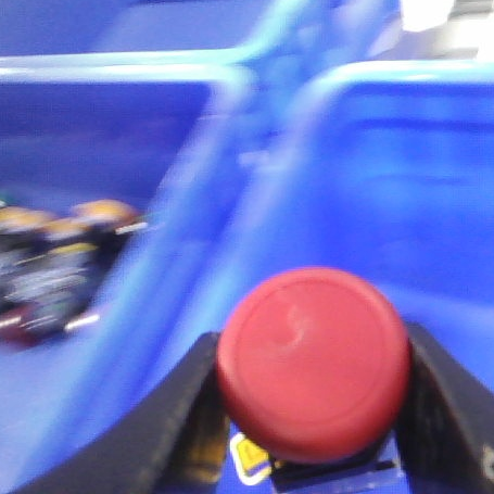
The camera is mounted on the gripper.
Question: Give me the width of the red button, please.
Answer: Approximately 36 mm.

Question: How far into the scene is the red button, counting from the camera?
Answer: It's 95 mm away.

